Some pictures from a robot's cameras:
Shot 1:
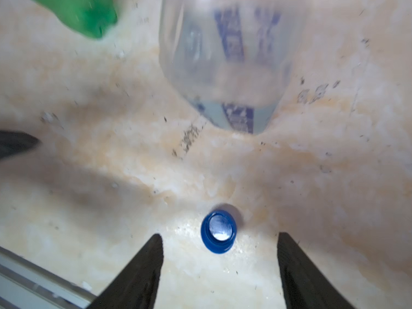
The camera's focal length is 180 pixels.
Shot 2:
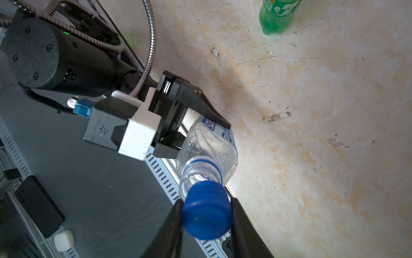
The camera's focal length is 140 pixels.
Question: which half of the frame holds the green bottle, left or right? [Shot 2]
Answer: Right.

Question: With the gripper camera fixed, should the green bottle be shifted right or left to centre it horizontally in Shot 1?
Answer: Right.

